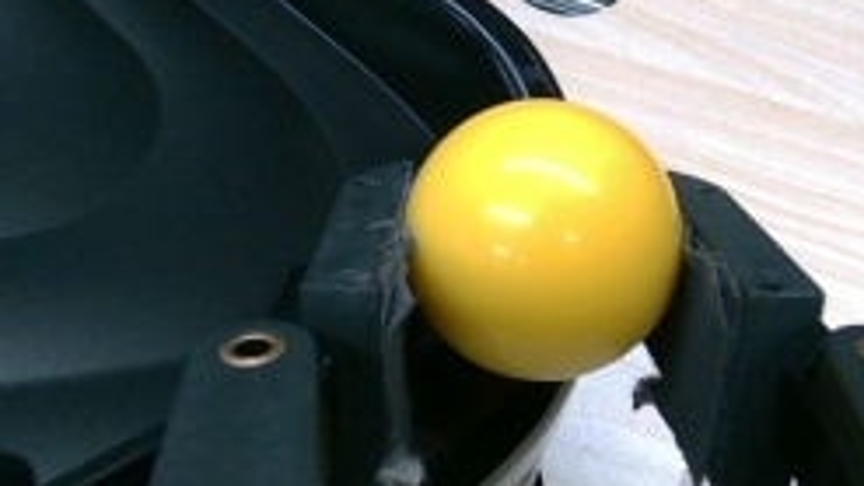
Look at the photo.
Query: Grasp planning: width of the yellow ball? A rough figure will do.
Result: 30 mm
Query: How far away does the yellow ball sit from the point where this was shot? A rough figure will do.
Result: 81 mm
